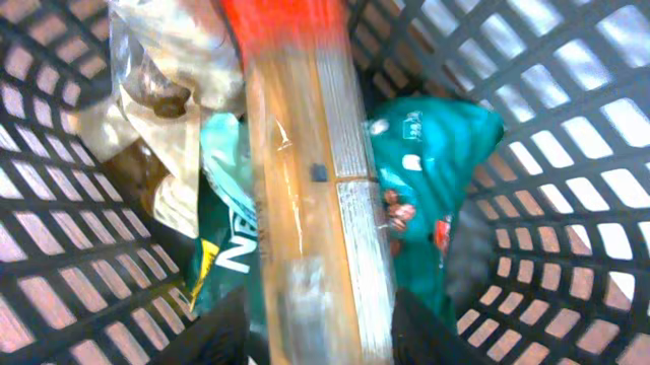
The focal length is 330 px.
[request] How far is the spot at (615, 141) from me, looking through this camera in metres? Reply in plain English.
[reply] The spot at (615, 141) has a depth from the camera of 0.170 m.
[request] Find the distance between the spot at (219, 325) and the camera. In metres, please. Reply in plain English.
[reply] From the lens, the spot at (219, 325) is about 0.070 m away.
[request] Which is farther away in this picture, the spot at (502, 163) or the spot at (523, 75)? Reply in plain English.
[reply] For the spot at (502, 163) versus the spot at (523, 75), the deeper object is the spot at (502, 163).
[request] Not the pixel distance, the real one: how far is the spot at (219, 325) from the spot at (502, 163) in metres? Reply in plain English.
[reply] Measured point to point, the spot at (219, 325) and the spot at (502, 163) are 0.239 m apart.
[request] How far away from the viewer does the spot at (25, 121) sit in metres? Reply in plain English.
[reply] In this image, the depth of the spot at (25, 121) is roughly 0.213 m.
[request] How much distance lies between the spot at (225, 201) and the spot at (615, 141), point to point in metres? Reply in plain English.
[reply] The Euclidean distance from the spot at (225, 201) to the spot at (615, 141) measures 0.228 m.
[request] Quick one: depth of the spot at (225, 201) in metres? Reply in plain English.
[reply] The distance between the lens and the spot at (225, 201) is 0.226 m.
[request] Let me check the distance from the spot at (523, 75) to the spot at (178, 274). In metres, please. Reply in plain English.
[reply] Measured point to point, the spot at (523, 75) and the spot at (178, 274) are 0.265 m apart.
